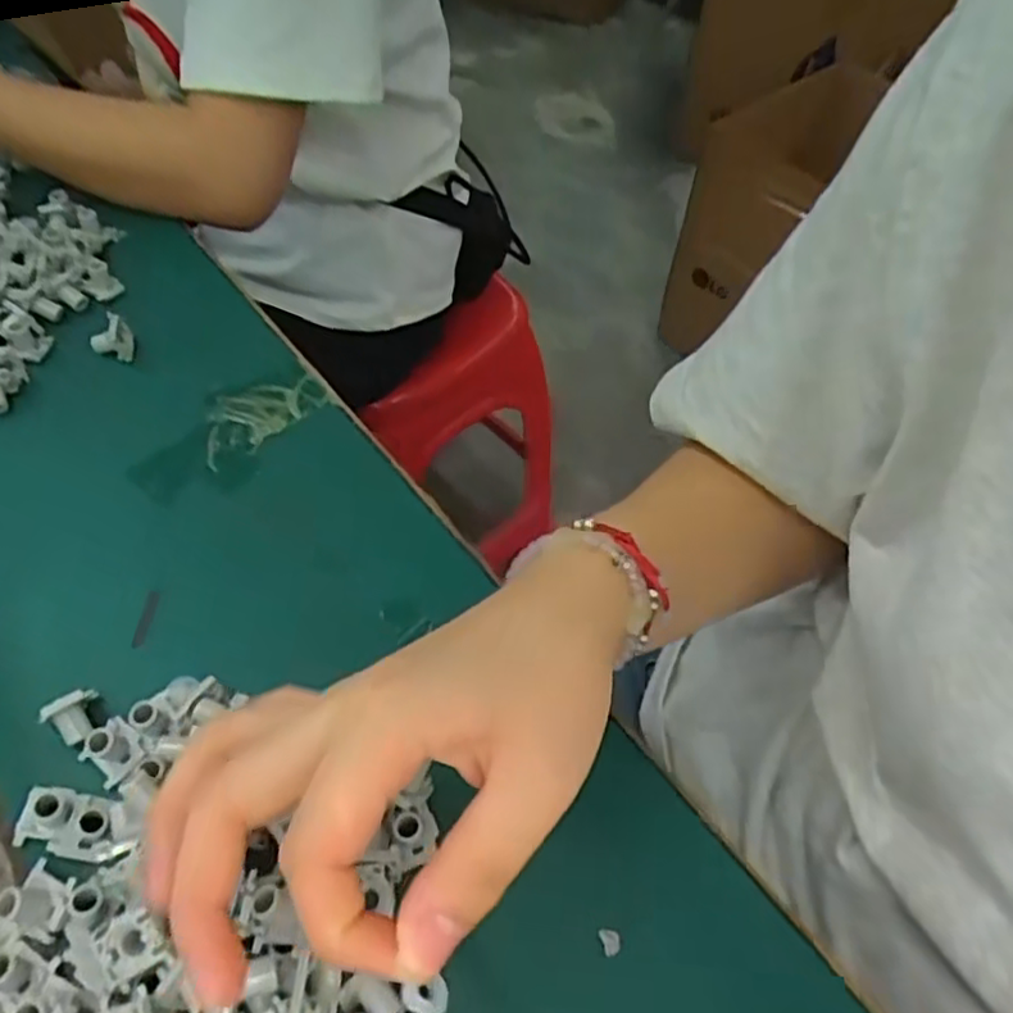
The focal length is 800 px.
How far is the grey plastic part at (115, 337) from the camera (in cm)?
42.7
